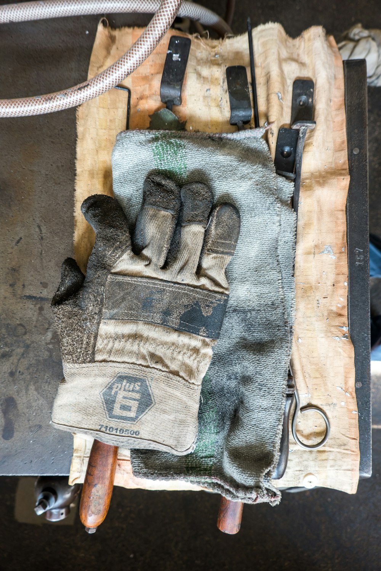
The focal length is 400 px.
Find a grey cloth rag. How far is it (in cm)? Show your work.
Pixel: (249, 306)
Edges: (215, 134), (249, 500)
Span in the image = sqrt((249 - 215)**2 + (500 - 134)**2) = 368 px
Physical span ~ 37.6 cm
Distance = focal length * physical span / span in the image = 400 * 37.6 / 368 = 40.9 cm
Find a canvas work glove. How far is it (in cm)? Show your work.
Pixel: (145, 316)
Edges: (113, 444), (177, 186)
Span in the image = sqrt((177 - 113)**2 + (444 - 186)**2) = 266 px
Physical span ~ 25.4 cm
Distance = focal length * physical span / span in the image = 400 * 25.4 / 266 = 38.2 cm
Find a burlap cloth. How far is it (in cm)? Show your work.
Pixel: (313, 215)
Edges: (197, 37), (344, 489)
Span in the image = sqrt((344 - 197)**2 + (489 - 37)**2) = 475 px
Physical span ~ 52.7 cm
Distance = focal length * physical span / span in the image = 400 * 52.7 / 475 = 44.4 cm
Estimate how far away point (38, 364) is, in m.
0.453
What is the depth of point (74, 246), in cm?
45.5
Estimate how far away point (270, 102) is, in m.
0.439
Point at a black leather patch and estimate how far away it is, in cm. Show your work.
Pixel: (165, 304)
Edges: (104, 293), (223, 316)
Span in the image = sqrt((223 - 104)**2 + (316 - 293)**2) = 121 px
Physical span ~ 11.6 cm
Distance = focal length * physical span / span in the image = 400 * 11.6 / 121 = 38.3 cm
